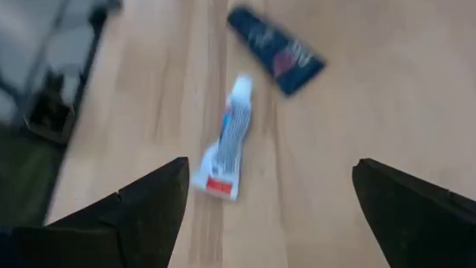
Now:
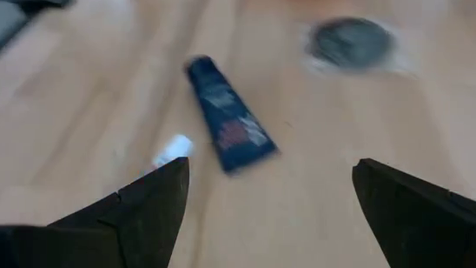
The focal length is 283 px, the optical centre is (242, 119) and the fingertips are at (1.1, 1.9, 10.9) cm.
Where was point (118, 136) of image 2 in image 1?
[194, 93]
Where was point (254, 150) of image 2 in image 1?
[303, 73]
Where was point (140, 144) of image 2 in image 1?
[212, 93]
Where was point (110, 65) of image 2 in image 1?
[169, 42]
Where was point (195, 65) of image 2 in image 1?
[233, 16]
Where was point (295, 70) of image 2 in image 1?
out of view
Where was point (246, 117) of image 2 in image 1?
[289, 46]
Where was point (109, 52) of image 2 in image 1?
[164, 32]
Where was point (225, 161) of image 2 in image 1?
[284, 88]
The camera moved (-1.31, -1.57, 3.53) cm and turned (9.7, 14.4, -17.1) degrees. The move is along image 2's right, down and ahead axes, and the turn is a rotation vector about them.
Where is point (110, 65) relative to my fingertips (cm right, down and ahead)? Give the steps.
Same point in image 1: (169, 42)
Lens distortion: small
With the camera's turn undone = (169, 42) rotated by (-9.7, -14.4, 17.1) degrees = (113, 57)
Shift in y = 57 - 65 = -8 px, too small to triangulate
Depth by eye ≈ 27.5 cm
Right of the camera = (x - centre x) · depth / focal length = (110 - 242) · 27.5 / 283 = -12.8 cm
Down from the camera = (y - centre y) · depth / focal length = (65 - 119) · 27.5 / 283 = -5.2 cm
From the fingertips = (right, down, depth) - fingertips = (-12.8, -5.2, 27.5) - (1.1, 1.9, 10.9) = (-13.9, -7.1, 16.6) cm
Between the fingers? no
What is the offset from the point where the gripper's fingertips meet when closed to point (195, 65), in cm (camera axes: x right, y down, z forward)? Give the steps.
Same point in image 1: (233, 16)
Lens distortion: small
With the camera's turn undone = (233, 16) rotated by (-9.7, -14.4, 17.1) degrees = (186, 57)
Shift in x = 186 - 195 = -9 px, too small to triangulate
Depth by eye ≈ 25.4 cm
Right of the camera = (x - centre x) · depth / focal length = (195 - 242) · 25.4 / 283 = -4.2 cm
Down from the camera = (y - centre y) · depth / focal length = (65 - 119) · 25.4 / 283 = -4.8 cm
From the fingertips = (right, down, depth) - fingertips = (-4.2, -4.8, 25.4) - (1.1, 1.9, 10.9) = (-5.3, -6.7, 14.5) cm
Between the fingers? no
